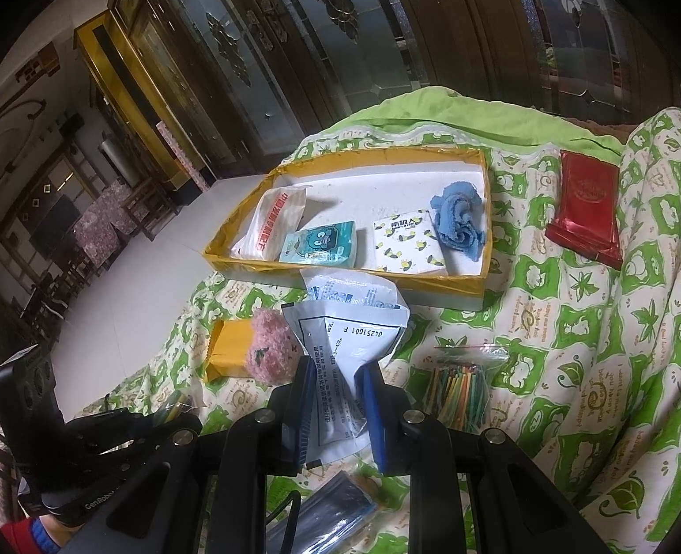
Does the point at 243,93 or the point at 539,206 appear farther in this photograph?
the point at 243,93

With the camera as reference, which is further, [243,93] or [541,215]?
[243,93]

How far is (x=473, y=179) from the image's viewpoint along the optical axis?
0.27 meters

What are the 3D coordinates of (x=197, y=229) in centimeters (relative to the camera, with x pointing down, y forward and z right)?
(-37.3, 181.9, -106.4)

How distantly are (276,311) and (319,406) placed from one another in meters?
0.10

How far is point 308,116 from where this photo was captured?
4.233ft

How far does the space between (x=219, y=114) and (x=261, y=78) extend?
658 mm

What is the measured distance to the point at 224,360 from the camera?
8.23 inches

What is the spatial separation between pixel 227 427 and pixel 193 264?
60.04 inches

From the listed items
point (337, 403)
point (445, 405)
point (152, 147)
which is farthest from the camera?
point (152, 147)

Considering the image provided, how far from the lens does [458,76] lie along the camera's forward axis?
27.76 inches

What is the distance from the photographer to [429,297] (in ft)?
0.62

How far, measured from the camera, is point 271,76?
1.15 metres

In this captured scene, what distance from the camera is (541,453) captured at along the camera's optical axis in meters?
0.09

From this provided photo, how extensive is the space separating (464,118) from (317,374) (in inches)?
15.53

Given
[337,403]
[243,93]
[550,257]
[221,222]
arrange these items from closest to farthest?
[337,403] < [550,257] < [243,93] < [221,222]

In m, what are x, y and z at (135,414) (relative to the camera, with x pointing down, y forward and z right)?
(0.108, 0.152, -0.166)

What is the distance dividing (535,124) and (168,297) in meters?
1.74

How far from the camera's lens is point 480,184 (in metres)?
0.26

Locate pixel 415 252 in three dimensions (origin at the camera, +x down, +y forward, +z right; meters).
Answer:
(-0.020, 0.207, 0.059)

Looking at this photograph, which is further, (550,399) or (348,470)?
(348,470)

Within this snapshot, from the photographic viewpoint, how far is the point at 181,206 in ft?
7.81

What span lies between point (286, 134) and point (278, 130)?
69mm
